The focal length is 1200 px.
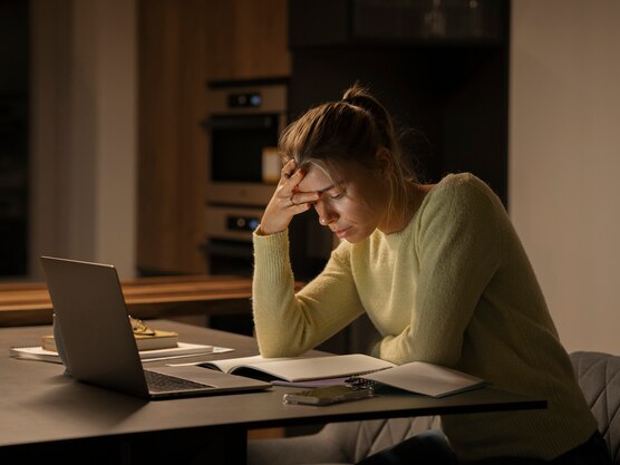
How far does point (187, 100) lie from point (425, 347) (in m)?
3.59

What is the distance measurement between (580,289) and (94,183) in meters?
2.78

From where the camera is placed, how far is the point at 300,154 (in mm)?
2289

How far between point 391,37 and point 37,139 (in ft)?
8.59

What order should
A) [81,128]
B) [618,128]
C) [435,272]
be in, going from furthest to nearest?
1. [81,128]
2. [618,128]
3. [435,272]

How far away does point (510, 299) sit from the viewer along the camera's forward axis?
2.19m

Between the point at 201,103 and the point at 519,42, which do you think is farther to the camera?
the point at 201,103

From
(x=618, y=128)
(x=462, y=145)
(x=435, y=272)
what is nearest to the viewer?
(x=435, y=272)

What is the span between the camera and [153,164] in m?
5.80

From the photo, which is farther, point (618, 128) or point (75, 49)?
point (75, 49)

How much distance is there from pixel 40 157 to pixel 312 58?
2193mm

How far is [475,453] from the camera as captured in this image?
2148 mm

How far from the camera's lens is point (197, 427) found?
1.69 metres

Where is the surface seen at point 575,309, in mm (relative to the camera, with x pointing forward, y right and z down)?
(4169, 923, 267)

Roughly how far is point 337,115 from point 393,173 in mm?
158

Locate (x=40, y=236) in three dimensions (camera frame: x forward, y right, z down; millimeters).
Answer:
(6453, -1445, 24)

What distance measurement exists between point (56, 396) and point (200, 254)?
11.5ft

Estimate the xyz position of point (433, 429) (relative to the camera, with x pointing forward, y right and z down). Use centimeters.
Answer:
(239, 25, 39)

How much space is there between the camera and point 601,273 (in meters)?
4.06

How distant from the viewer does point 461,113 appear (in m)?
4.86

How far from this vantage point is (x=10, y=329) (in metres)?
2.89

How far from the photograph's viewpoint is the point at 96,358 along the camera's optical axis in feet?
6.67

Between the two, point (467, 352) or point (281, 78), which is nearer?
point (467, 352)
